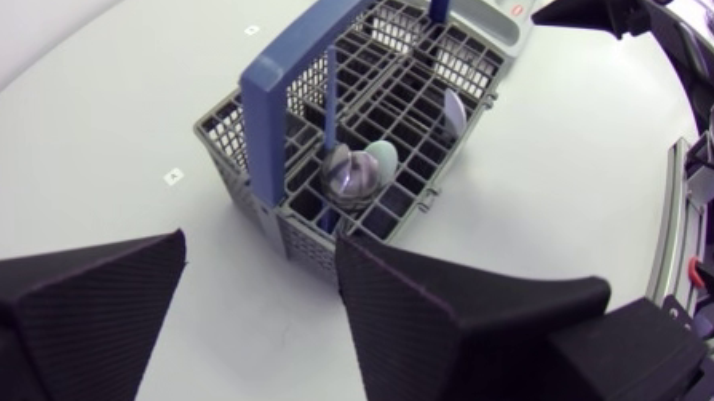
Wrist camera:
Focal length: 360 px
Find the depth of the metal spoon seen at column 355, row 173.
7.5 inches
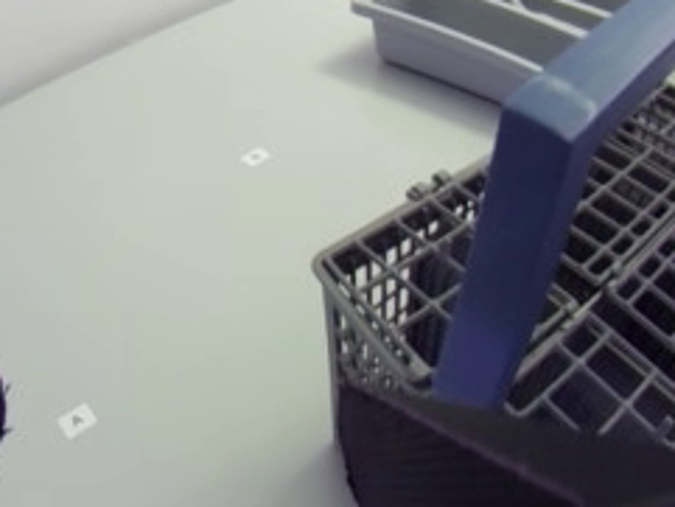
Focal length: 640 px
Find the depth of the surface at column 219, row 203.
16.5 inches
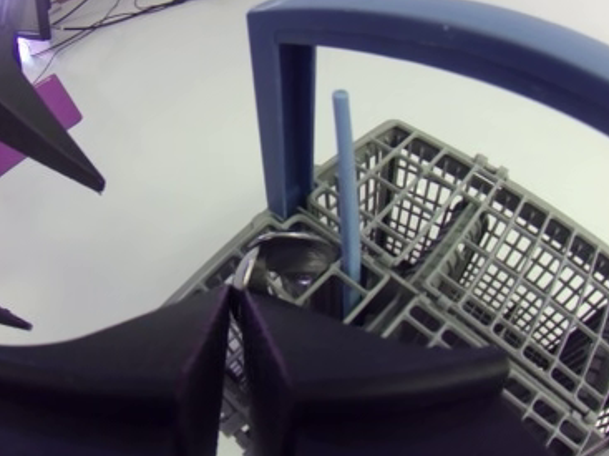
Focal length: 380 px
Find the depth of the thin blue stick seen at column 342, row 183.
4.2 inches
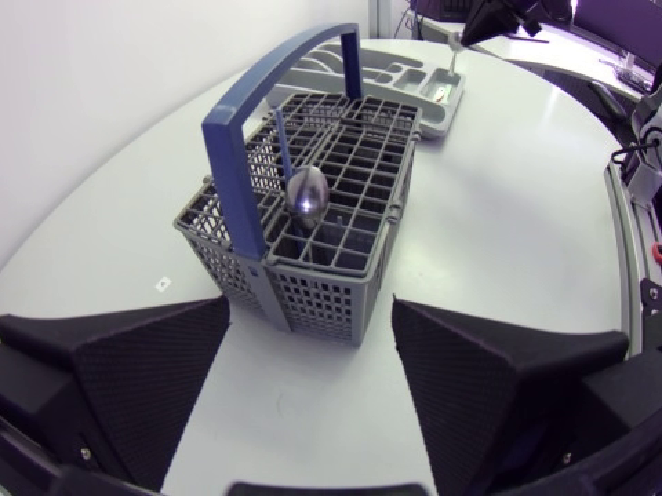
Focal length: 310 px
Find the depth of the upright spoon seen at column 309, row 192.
7.2 inches
